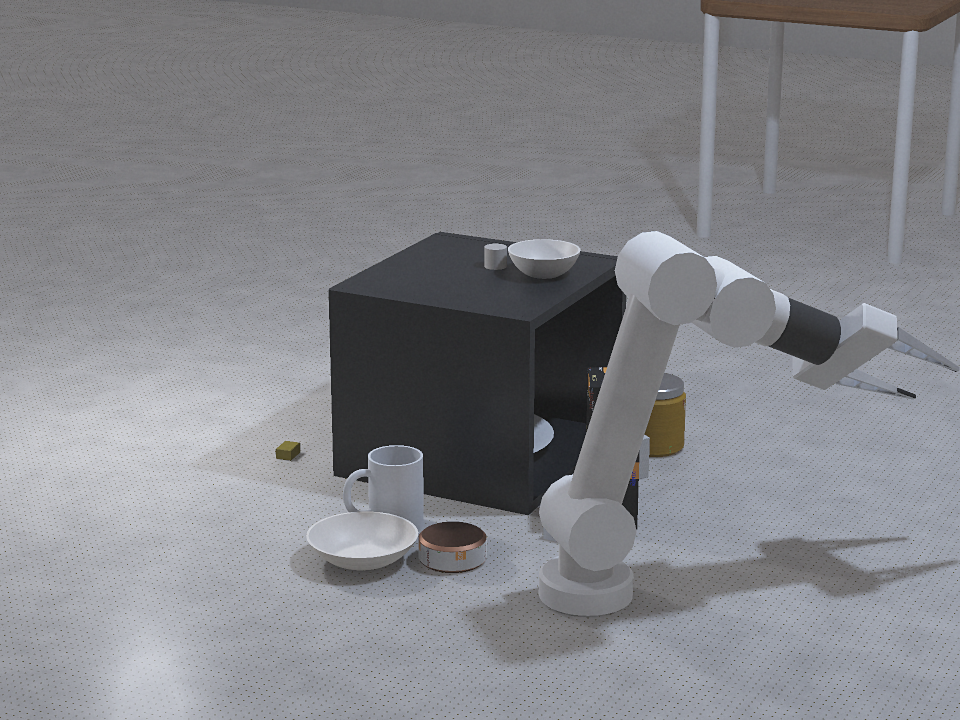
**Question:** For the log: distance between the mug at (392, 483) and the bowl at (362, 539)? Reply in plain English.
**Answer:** Straight line: 8 cm.

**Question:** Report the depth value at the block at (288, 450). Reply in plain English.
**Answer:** It's 278 cm away.

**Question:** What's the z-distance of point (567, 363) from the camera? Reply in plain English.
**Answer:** 287 cm from the camera.

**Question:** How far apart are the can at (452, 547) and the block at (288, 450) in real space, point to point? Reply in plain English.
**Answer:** 43 cm

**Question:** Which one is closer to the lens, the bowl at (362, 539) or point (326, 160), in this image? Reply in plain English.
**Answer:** The nearer one is the bowl at (362, 539).

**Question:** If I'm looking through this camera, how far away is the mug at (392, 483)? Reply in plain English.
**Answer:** The depth is 252 cm.

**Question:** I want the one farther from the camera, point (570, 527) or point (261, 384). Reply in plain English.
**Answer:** The more distant is point (261, 384).

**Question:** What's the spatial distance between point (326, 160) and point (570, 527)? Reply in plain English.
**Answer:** It comes to 229 cm.

